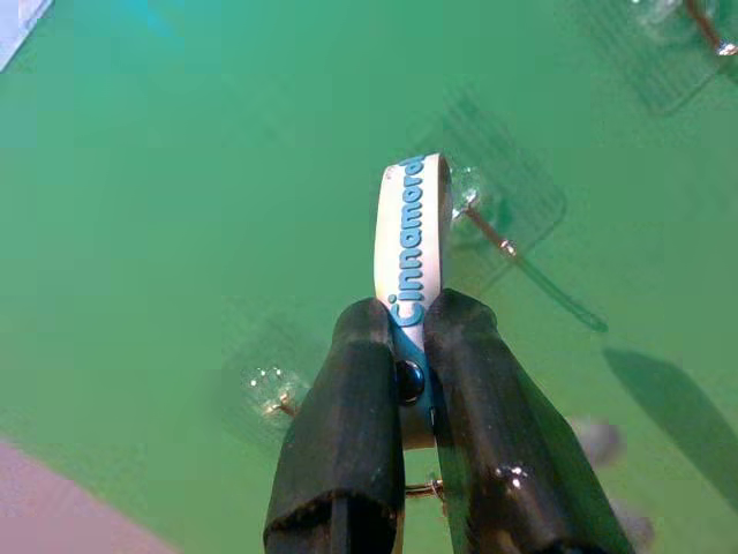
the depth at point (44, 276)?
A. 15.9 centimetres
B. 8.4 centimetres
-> A. 15.9 centimetres
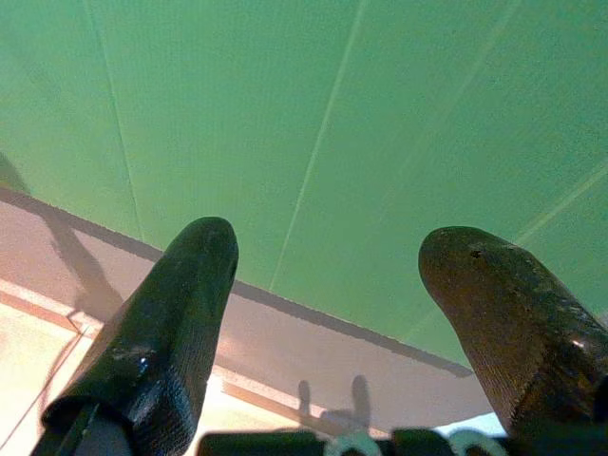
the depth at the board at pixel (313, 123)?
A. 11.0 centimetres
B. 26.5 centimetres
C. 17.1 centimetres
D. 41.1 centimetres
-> C. 17.1 centimetres
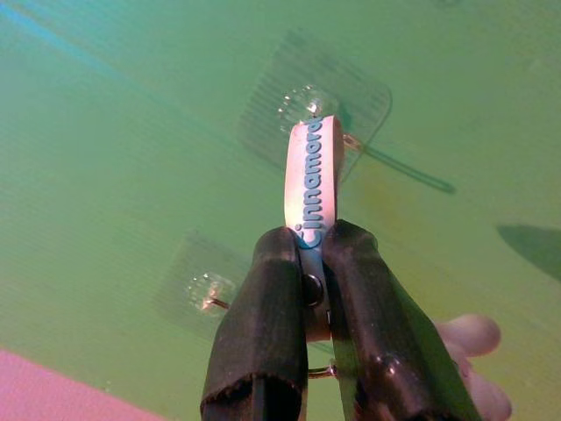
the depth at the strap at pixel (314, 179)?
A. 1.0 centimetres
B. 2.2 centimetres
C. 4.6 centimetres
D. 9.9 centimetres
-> D. 9.9 centimetres
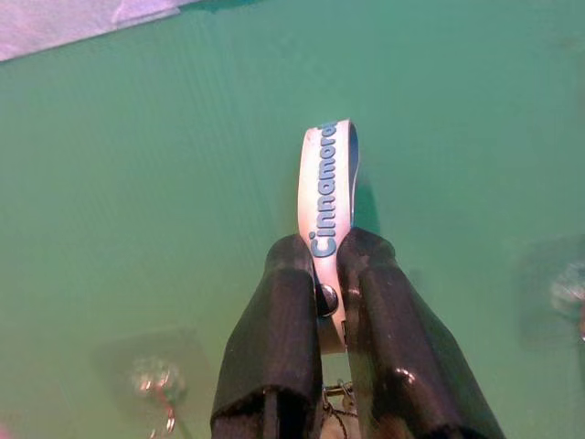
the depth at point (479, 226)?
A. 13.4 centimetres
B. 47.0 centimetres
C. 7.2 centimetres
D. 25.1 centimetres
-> A. 13.4 centimetres
